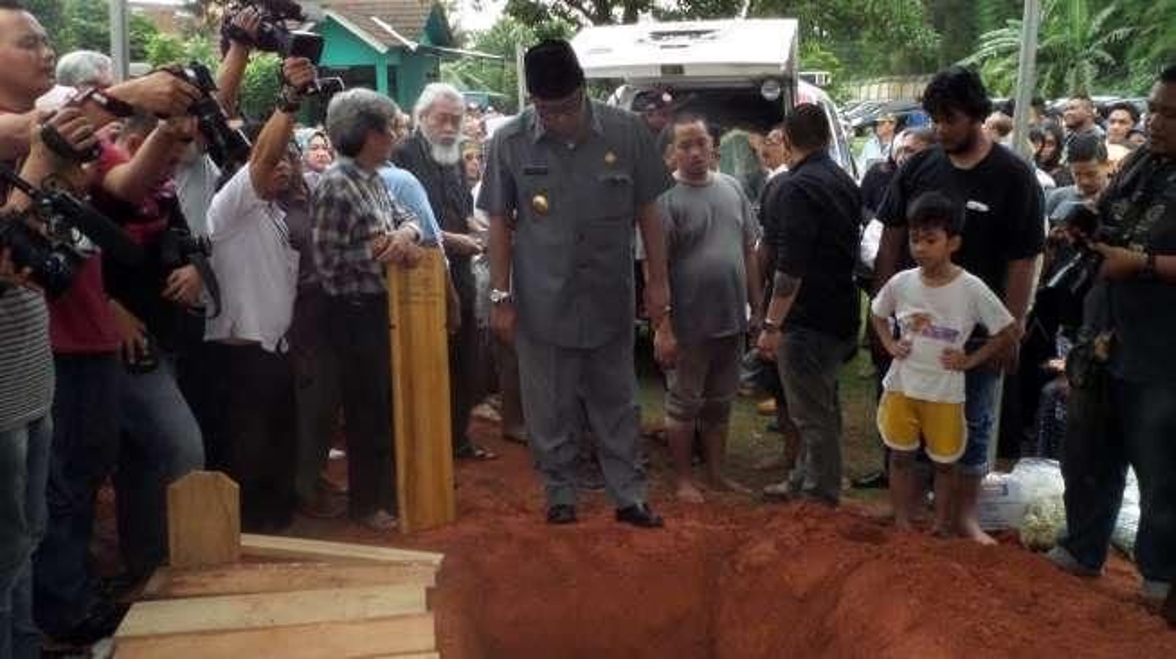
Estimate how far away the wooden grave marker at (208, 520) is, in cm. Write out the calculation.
Edge pixels: (202, 470), (202, 568)
Actual span parallel to the image plane ≈ 29.3 cm
Span in pixels = 568 - 470 = 98 px
Focal length ≈ 1090 px
Distance = focal length × actual span / span in pixels = 1090 × 29.3 / 98 = 325.9 cm
